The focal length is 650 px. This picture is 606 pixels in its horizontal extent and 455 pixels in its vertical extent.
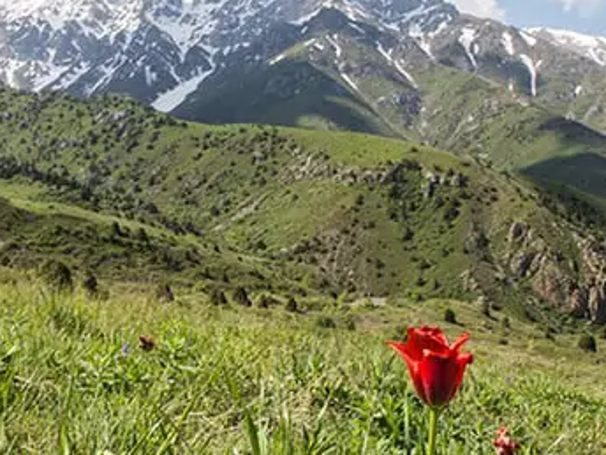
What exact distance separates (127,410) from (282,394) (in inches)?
35.0

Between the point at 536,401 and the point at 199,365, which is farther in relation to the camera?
the point at 536,401

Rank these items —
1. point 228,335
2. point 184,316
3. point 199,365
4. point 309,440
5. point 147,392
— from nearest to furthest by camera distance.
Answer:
point 309,440, point 147,392, point 199,365, point 228,335, point 184,316

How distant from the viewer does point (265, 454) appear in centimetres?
254

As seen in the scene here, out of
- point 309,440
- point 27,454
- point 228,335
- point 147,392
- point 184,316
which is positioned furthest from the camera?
point 184,316

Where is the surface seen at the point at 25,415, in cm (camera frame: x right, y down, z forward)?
(-136, 91, 311)

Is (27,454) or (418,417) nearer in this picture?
(27,454)

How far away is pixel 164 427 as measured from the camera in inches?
114

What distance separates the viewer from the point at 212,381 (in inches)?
180

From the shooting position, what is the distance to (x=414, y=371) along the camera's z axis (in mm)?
2077

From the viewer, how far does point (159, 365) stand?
4505 millimetres

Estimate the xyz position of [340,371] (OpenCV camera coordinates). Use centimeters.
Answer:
(29, 121, 571)

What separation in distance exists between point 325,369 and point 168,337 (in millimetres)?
1335

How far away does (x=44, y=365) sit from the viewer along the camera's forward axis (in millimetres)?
4212

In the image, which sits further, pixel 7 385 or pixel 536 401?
pixel 536 401

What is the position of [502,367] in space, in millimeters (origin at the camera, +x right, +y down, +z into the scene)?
(4599, 3251, 16140)

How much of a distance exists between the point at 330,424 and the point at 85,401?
142cm

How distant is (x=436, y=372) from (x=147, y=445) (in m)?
1.39

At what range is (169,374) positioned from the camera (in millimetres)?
4330

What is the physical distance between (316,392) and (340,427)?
3.46 feet

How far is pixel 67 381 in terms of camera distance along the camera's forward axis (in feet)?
12.6

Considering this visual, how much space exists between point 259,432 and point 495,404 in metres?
3.97

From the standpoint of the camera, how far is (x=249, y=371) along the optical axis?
5.27m
